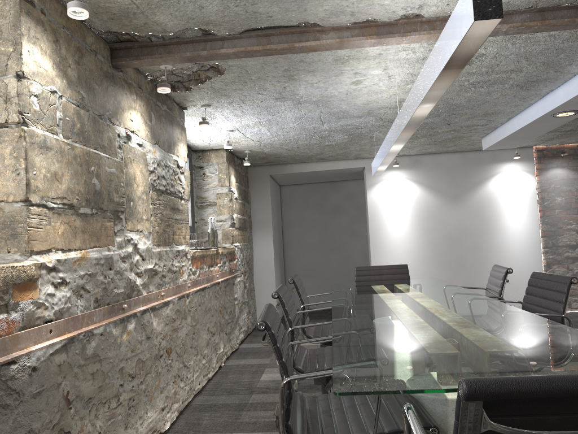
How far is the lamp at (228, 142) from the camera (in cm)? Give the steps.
Endpoints: (229, 129), (227, 150)
Physical span ≈ 19.1 cm
Span in pixels = √((229 − 227)² + (150 − 129)²) = 21 px
Focal length ≈ 500 px
Distance from the camera = focal length × physical span ÷ span in pixels = 500 × 19.1 ÷ 21 = 454.8 cm
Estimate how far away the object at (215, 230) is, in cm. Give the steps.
Endpoints: (214, 217), (215, 247)
Physical span ≈ 28.8 cm
Span in pixels = √((215 − 214)² + (247 − 217)²) = 30 px
Distance from the camera = focal length × physical span ÷ span in pixels = 500 × 28.8 ÷ 30 = 480.0 cm
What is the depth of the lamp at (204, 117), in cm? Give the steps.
Endpoints: (206, 103), (204, 126)
Physical span ≈ 16.8 cm
Span in pixels = √((206 − 204)² + (126 − 103)²) = 23 px
Distance from the camera = focal length × physical span ÷ span in pixels = 500 × 16.8 ÷ 23 = 365.2 cm
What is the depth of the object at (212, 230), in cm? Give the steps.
Endpoints: (212, 216), (213, 247)
Physical span ≈ 29.8 cm
Span in pixels = √((213 − 212)² + (247 − 216)²) = 31 px
Distance from the camera = focal length × physical span ÷ span in pixels = 500 × 29.8 ÷ 31 = 480.6 cm
